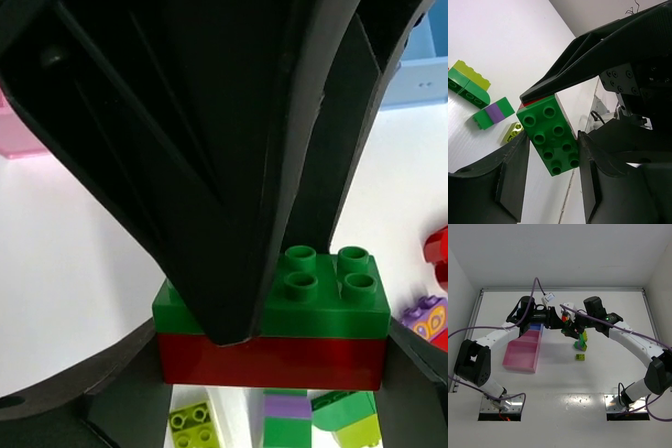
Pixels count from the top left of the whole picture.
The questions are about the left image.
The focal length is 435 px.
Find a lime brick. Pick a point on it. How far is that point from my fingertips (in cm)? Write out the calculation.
Where the fingertips would meet: pixel (271, 324), depth ≈ 14.9 cm
Lime brick: pixel (196, 437), depth ≈ 31.2 cm
Forward = object depth - fingertip depth = 31.2 - 14.9 = 16.3 cm
Right of the fingertips ≈ -5.8 cm
Down from the fingertips ≈ 10.6 cm
Distance = sqrt(forward^2 + right^2 + down^2) = sqrt(16.3^2 + (-5.8)^2 + 10.6^2) = 20.3 cm
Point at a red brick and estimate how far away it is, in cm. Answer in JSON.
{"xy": [270, 360], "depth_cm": 12.2}
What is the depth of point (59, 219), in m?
0.335
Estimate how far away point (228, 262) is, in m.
0.095
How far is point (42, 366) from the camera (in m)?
0.322
